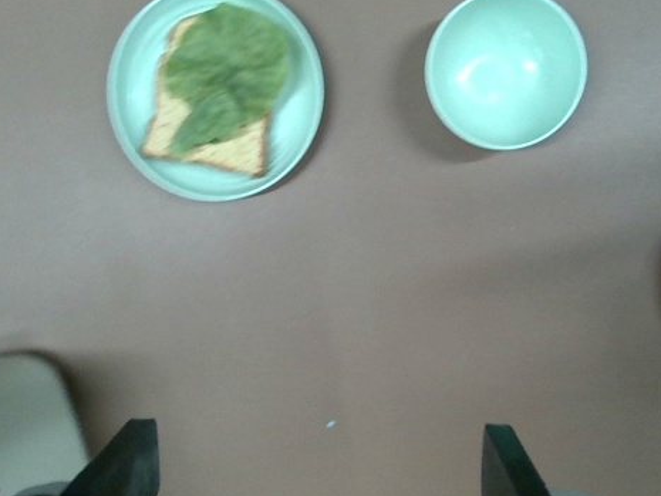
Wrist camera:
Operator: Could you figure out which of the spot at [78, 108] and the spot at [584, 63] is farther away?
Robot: spot at [78, 108]
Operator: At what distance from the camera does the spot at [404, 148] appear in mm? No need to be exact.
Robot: 529
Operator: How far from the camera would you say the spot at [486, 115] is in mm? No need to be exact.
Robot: 506
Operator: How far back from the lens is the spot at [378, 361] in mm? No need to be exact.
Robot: 553
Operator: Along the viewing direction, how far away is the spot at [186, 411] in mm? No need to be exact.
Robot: 576
